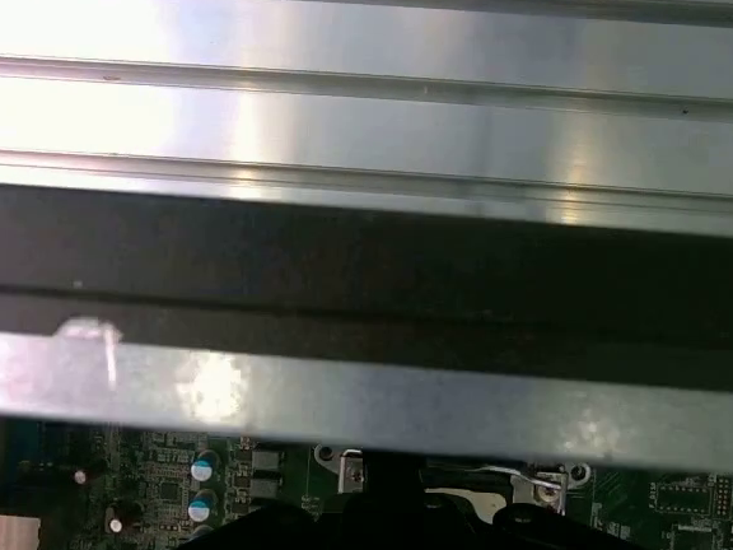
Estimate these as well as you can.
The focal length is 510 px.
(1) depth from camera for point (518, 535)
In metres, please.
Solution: 0.106 metres.
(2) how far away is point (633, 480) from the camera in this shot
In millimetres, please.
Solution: 189 millimetres.
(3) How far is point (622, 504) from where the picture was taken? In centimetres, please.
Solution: 18.9 centimetres.
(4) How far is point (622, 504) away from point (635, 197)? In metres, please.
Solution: 0.122 metres.
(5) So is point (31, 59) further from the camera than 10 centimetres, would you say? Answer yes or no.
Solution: Yes.
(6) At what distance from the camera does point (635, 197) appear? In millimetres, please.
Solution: 211 millimetres.
